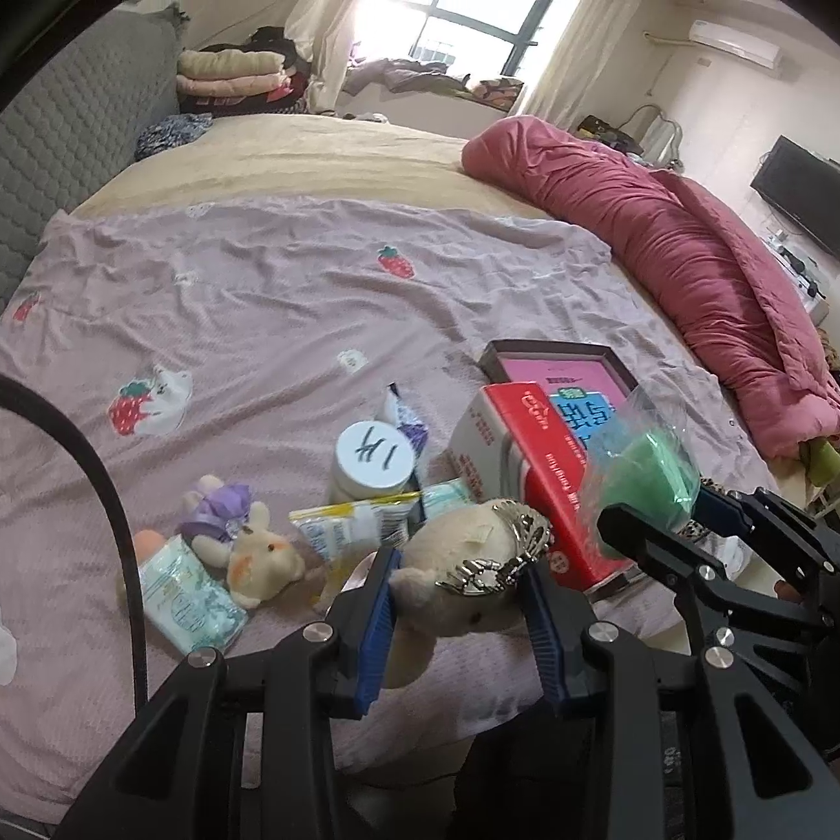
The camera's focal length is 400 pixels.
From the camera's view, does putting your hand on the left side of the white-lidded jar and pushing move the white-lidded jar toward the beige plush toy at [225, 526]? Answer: no
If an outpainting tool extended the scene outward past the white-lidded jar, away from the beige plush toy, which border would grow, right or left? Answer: right
